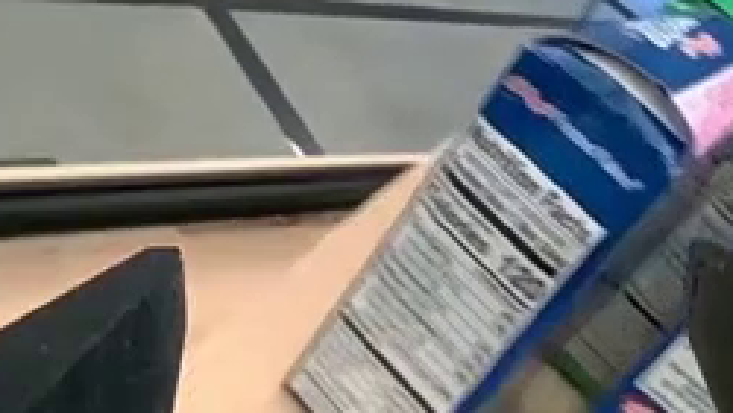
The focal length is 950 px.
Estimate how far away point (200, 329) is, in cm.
41.9
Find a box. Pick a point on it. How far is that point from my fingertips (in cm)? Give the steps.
Where the fingertips would meet: at (434, 286), depth ≈ 11.0 cm
Box: at (620, 101), depth ≈ 18.8 cm
Ahead = object depth - fingertip depth = 18.8 - 11.0 = 7.8 cm
Right of the fingertips ≈ 4.4 cm
Down from the fingertips ≈ -2.3 cm
Straight-line distance = sqrt(ahead^2 + right^2 + down^2) = sqrt(7.8^2 + 4.4^2 + (-2.3)^2) = 9.2 cm
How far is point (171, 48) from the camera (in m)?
1.744
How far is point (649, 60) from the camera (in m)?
0.195
